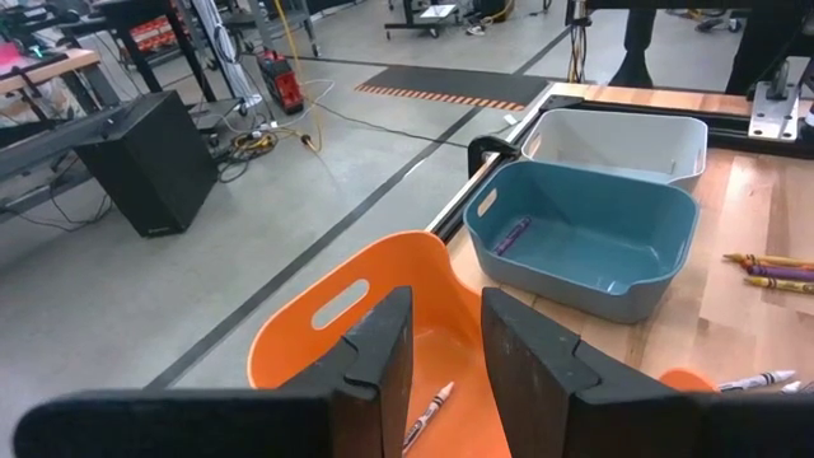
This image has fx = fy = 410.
From the end effector fingertips to the teal bin at pixel x=580, y=233 it is 0.43 meters.
Along where the gripper points, the separation between its tips and the orange plastic bin at pixel x=405, y=261 is 0.25 meters.
In the photo, the orange plastic bin at pixel x=405, y=261 is found to the left of the gripper.
